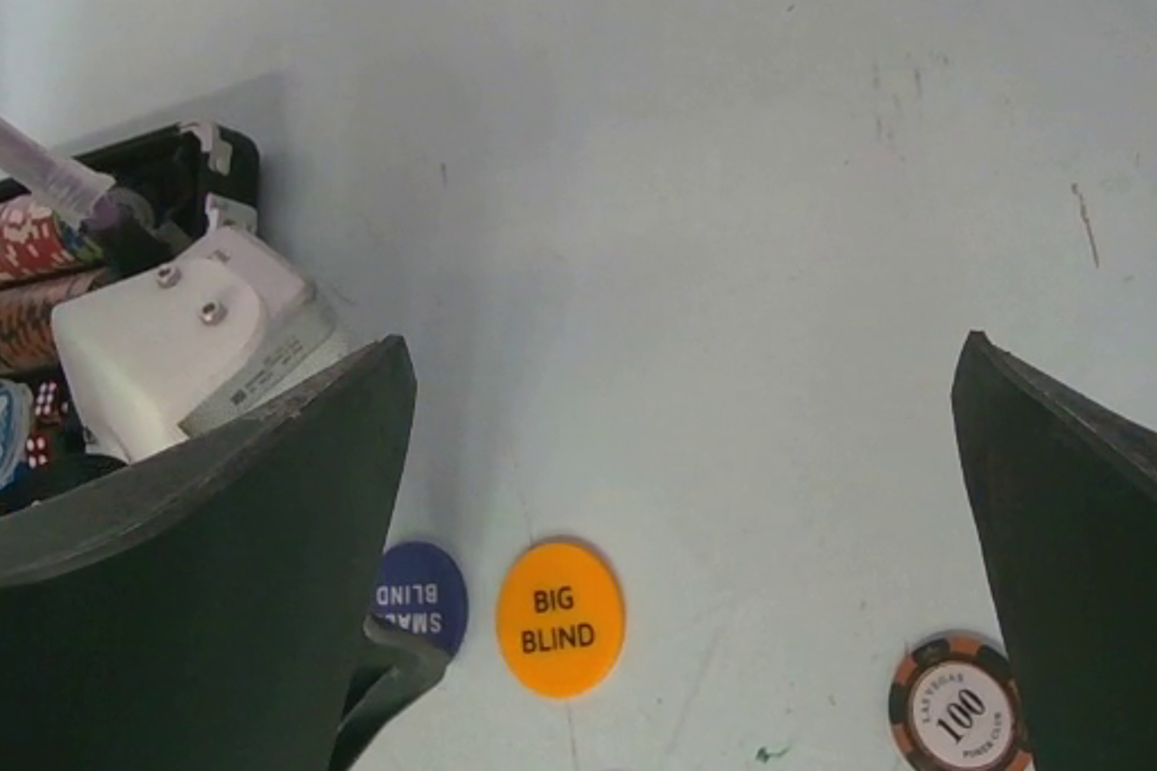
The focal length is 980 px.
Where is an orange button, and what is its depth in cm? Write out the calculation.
Pixel: (558, 605)
Endpoints: (560, 542), (560, 697)
Span in pixels = 697 - 542 = 155 px
Actual span ≈ 4.9 cm
Distance = focal length * actual span / span in pixels = 980 * 4.9 / 155 = 31.0 cm
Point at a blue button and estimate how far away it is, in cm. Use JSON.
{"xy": [418, 603], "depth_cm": 34.7}
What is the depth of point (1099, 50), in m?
0.29
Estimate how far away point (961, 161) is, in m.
0.30
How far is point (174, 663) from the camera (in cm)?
8.0
